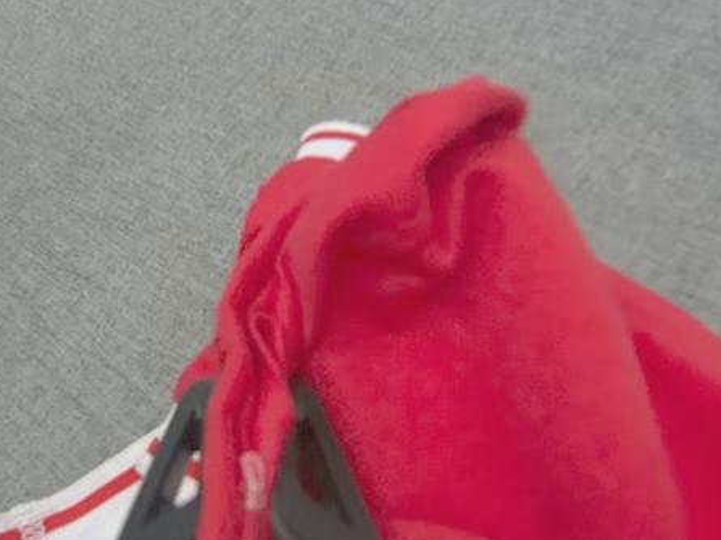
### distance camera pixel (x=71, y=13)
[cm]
Around 26.8 cm

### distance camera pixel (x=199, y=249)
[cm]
Around 20.0 cm

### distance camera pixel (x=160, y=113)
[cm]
Around 23.0 cm

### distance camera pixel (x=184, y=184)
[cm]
Around 21.3 cm

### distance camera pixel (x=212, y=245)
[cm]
Around 19.9 cm

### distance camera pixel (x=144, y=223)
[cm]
Around 21.0 cm

